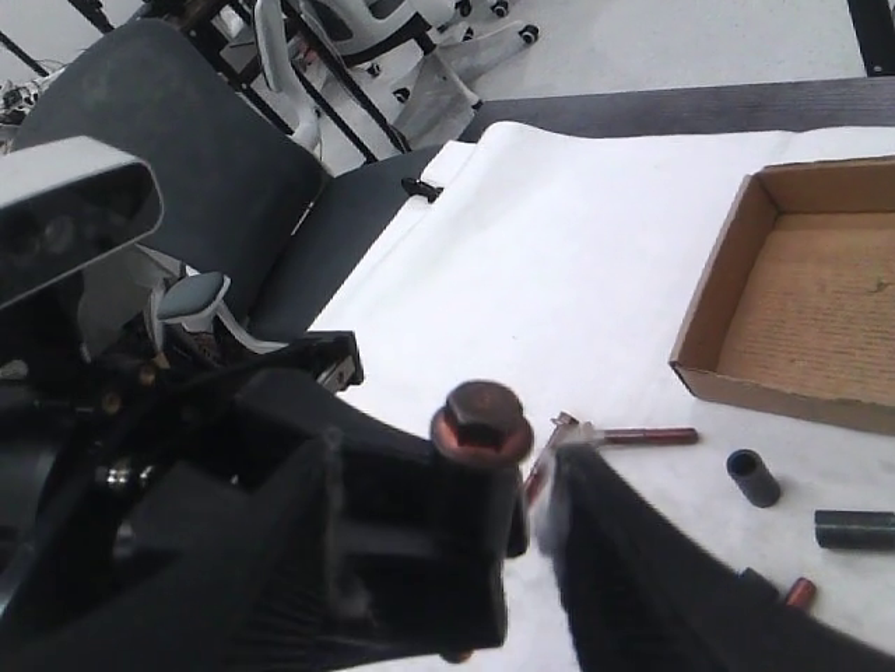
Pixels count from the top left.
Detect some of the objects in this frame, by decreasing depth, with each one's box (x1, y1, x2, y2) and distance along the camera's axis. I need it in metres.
office chair: [289, 0, 538, 143], 2.193 m
office chair: [13, 20, 438, 351], 1.579 m
office chair: [253, 0, 320, 153], 1.467 m
cardboard box: [671, 158, 895, 434], 0.417 m
black cylinder: [726, 449, 782, 508], 0.347 m
black cylinder: [815, 511, 895, 550], 0.324 m

